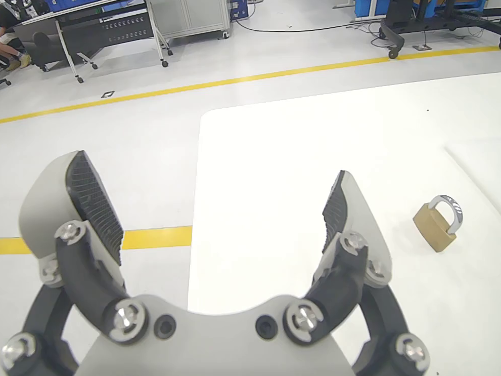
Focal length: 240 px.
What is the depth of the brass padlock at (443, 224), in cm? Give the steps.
Actual span ~ 4.3 cm
Edges: (426, 203), (455, 238)
Span in the image = sqrt((455 - 426)**2 + (238 - 203)**2) = 45 px
Distance = focal length * actual span / span in the image = 240 * 4.3 / 45 = 22.9 cm
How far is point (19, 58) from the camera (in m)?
3.67
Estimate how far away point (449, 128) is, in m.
0.37
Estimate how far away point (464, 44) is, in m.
1.89
